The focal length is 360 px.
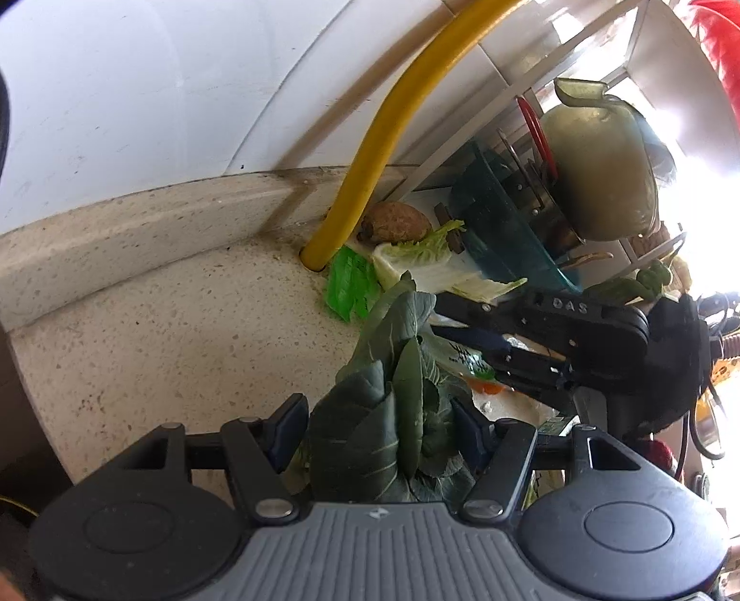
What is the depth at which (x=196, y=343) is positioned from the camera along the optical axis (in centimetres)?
15.1

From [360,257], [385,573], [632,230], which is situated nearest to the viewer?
[385,573]

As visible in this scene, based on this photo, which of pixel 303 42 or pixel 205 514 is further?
pixel 303 42

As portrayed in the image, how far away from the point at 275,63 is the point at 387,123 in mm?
77

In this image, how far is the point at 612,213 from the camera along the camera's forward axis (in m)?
0.305

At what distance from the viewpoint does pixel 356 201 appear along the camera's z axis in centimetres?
20.1

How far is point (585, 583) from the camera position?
3.6 centimetres

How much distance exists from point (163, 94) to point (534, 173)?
1.177 ft

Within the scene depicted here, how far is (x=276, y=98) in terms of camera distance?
0.133 meters

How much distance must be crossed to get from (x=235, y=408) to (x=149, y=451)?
7.4 cm

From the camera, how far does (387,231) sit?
10.71 inches

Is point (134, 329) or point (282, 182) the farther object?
point (282, 182)

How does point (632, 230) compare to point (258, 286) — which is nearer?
point (258, 286)

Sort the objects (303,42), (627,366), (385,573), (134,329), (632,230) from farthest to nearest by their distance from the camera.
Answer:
(632,230) → (627,366) → (134,329) → (303,42) → (385,573)

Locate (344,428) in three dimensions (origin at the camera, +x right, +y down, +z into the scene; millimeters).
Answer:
(-8, 39, 107)

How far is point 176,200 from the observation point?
13.3cm

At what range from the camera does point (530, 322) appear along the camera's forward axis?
17.9 cm

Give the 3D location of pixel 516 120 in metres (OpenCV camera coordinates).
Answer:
(0.137, -0.172, 0.295)

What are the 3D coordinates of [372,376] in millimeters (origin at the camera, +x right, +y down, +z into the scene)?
(1, 24, 112)

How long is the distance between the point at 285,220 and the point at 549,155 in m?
0.246

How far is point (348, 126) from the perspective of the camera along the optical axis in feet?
0.633

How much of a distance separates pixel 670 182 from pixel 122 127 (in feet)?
1.458

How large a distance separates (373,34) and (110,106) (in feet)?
0.357
